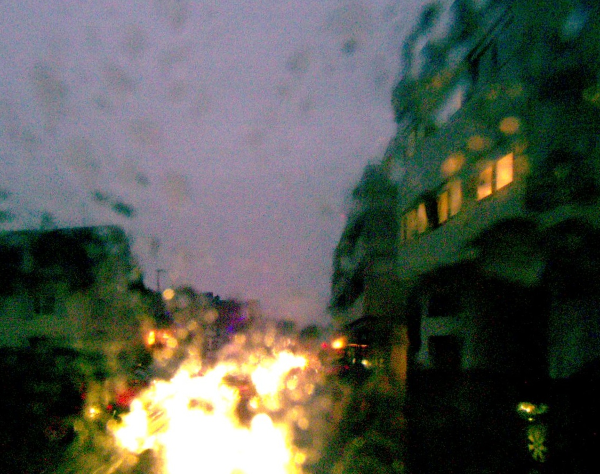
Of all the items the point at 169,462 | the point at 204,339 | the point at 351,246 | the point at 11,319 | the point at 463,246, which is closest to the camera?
the point at 169,462

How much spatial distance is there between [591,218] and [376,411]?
7.37 m

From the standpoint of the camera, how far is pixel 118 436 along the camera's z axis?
920 cm

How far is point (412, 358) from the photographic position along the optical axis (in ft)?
72.6

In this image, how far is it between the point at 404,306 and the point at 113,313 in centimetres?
1819

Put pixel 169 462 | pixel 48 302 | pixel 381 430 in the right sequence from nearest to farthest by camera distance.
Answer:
pixel 169 462, pixel 381 430, pixel 48 302

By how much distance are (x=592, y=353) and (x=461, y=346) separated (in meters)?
5.96

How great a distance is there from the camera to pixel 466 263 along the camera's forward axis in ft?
48.2

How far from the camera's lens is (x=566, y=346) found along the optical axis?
11.4 m

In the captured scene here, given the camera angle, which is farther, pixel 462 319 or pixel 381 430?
pixel 462 319

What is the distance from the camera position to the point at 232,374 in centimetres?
1466

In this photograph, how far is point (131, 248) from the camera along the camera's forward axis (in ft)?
109

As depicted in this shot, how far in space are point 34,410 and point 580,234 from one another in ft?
37.2

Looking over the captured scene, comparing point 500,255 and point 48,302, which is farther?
point 48,302

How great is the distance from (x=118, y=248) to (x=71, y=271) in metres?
4.92

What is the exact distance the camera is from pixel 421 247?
57.1 feet

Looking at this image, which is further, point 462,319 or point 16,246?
point 16,246

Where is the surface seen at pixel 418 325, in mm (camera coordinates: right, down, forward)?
(4757, 3685, 20784)

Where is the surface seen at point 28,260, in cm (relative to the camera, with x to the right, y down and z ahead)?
(-1718, 122, 2902)

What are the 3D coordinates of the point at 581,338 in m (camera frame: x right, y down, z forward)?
(5.83, 2.21, 11.05)

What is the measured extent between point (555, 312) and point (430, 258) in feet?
16.9

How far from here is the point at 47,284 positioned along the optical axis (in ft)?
87.6

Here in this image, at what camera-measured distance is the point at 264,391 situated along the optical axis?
48.6 feet
